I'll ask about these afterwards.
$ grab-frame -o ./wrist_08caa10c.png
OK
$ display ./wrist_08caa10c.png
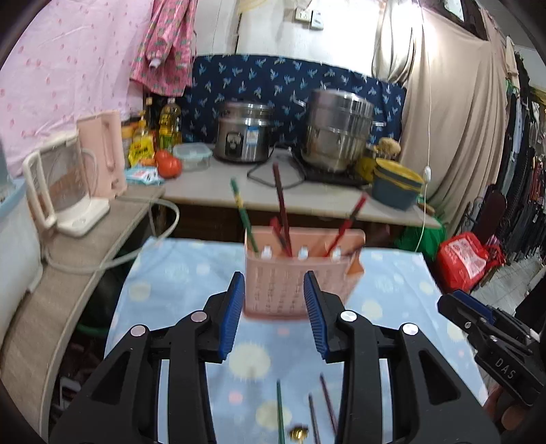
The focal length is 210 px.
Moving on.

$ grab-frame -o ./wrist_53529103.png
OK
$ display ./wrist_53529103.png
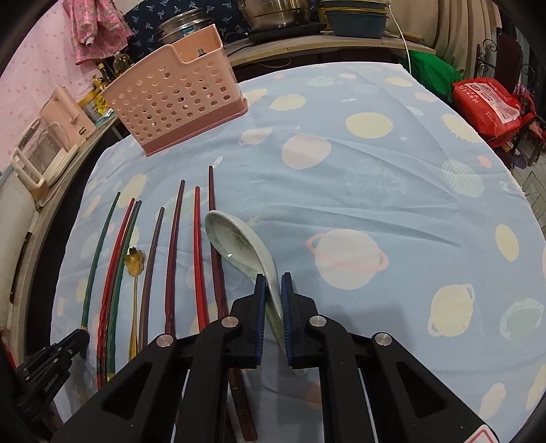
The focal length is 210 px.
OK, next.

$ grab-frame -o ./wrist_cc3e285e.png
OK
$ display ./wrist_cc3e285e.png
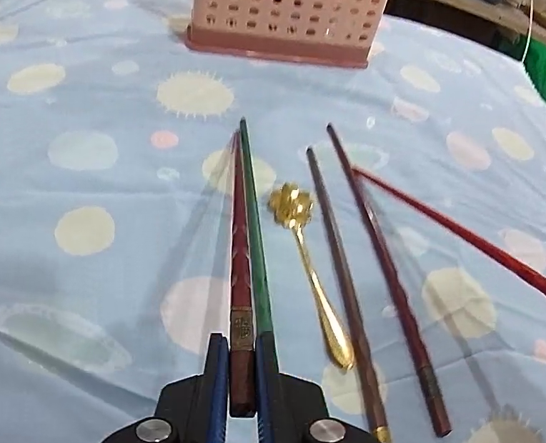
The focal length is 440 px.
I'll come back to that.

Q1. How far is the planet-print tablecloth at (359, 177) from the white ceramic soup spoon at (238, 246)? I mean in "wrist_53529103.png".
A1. Approximately 10.6cm

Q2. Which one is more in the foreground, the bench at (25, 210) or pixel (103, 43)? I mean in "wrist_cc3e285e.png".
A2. The bench at (25, 210)

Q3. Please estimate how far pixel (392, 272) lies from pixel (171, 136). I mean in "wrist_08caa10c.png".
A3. Approximately 94.7cm

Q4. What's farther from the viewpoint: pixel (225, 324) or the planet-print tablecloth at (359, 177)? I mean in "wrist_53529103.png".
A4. The planet-print tablecloth at (359, 177)

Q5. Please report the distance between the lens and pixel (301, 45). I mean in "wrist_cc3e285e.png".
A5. Approximately 39.6cm

